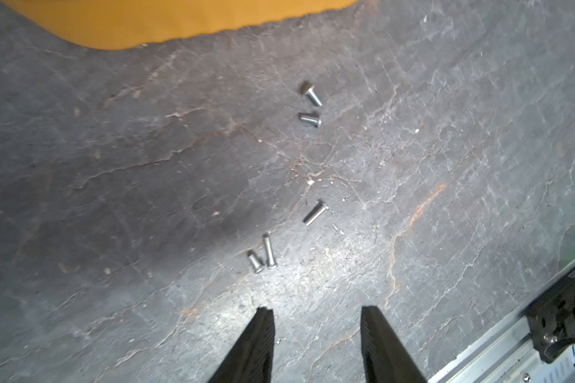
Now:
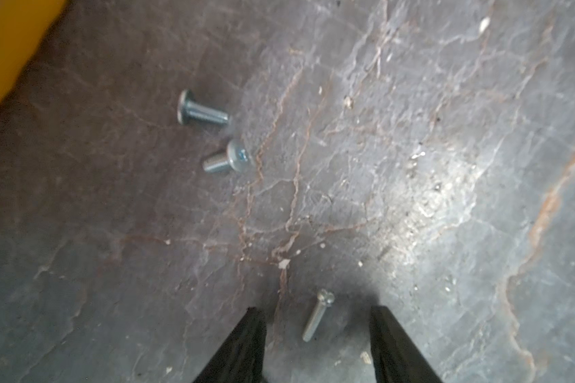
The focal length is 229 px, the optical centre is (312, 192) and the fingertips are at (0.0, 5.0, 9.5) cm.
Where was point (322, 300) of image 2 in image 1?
[325, 207]
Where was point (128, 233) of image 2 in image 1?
[241, 124]
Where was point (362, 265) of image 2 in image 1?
[344, 201]
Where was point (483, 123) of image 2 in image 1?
[406, 165]
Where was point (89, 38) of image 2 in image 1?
[276, 34]
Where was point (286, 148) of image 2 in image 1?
[335, 131]
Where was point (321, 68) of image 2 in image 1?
[361, 109]
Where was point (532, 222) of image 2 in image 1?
[411, 215]
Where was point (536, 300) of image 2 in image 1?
[404, 251]
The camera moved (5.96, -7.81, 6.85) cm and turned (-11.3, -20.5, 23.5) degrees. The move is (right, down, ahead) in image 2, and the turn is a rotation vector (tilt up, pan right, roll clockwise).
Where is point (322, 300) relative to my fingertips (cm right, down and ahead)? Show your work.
Same point in image 1: (325, 207)
Lens distortion: small
Without the rotation = (325, 207) rotated by (11.3, 20.5, -23.5) degrees = (407, 137)
Disparity in y = 137 − 300 = -163 px
Pixels from centre = 137 − 192 = -55 px
Depth = (focal length × move down − pixels from centre × move ahead) ÷ disparity = (229 × (-7.81) − (-55) × 6.85) ÷ (-163) = (-1788.49 − (-376.75)) ÷ (-163) = -1411.74 ÷ (-163) = 8.7 cm
Right of the camera ≈ 0.4 cm
Down from the camera ≈ 3.8 cm
From the fingertips = (right, down, depth) − fingertips = (0.4, 3.8, 8.7) − (0.0, 5.0, 9.5) = (0.4, -1.2, -0.8) cm
Is that point where the fingertips would close? maybe
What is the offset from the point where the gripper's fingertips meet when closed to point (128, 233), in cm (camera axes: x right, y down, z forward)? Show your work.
Same point in image 1: (241, 124)
Lens distortion: small
Without the rotation = (241, 124) rotated by (11.3, 20.5, -23.5) degrees = (291, 97)
Disparity in x = 291 − 128 = 163 px
Pixels from centre = 291 − 312 = -21 px
Depth = (focal length × move right − pixels from centre × move ahead) ÷ disparity = (229 × 5.96 − (-21) × 6.85) ÷ 163 = (1364.84 − (-143.85)) ÷ 163 = 1508.69 ÷ 163 = 9.3 cm
Right of the camera = (x − centre x) × depth ÷ focal length = (128 − 312) × 9.3 ÷ 229 = -7.5 cm
Down from the camera = (y − centre y) × depth ÷ focal length = (233 − 192) × 9.3 ÷ 229 = 1.7 cm
From the fingertips = (right, down, depth) − fingertips = (-7.5, 1.7, 9.3) − (0.0, 5.0, 9.5) = (-7.5, -3.3, -0.2) cm
Is that point where the fingertips would close? no
